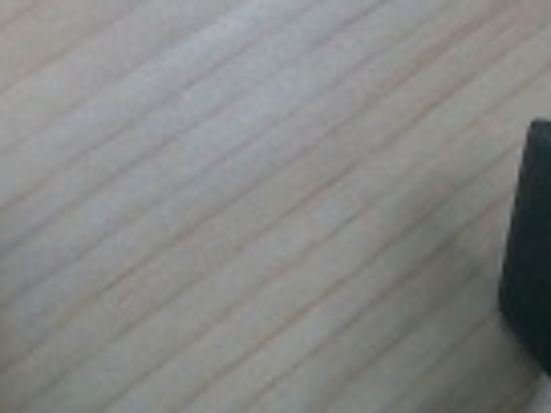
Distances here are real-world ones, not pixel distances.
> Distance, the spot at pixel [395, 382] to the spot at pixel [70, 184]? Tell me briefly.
1.8 inches
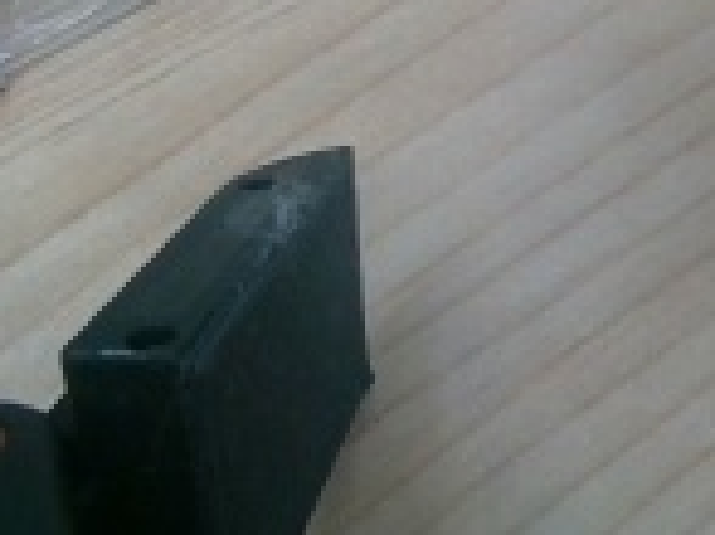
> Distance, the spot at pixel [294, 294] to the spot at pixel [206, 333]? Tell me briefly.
0.5 inches
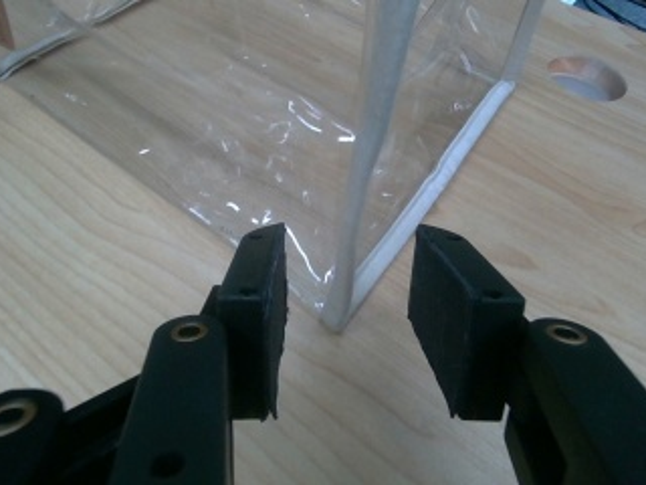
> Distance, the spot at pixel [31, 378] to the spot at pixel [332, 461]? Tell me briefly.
4.5 inches
